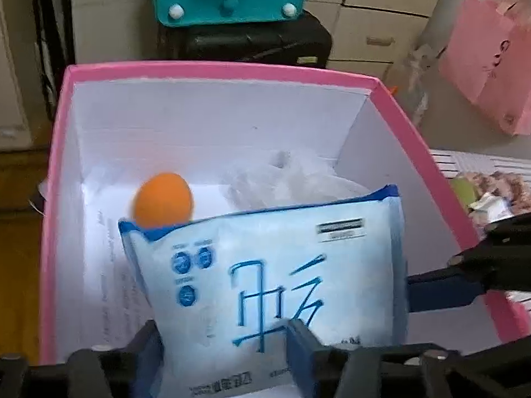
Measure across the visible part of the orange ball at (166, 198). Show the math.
Real span: about 3.9 cm
Edge pixels: (132, 204), (191, 195)
Span in pixels = sqrt((191 - 132)^2 + (204 - 195)^2) = 60 px
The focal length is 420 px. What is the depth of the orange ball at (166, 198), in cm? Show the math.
Depth = focal length * real span / span in pixels = 420 * 3.9 / 60 = 27.3 cm
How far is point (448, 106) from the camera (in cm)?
101.6
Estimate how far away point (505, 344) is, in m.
0.101
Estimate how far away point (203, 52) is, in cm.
71.0
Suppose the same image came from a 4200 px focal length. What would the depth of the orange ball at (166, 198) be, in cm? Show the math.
Depth = focal length * real span / span in pixels = 4200 * 3.9 / 60 = 273.0 cm
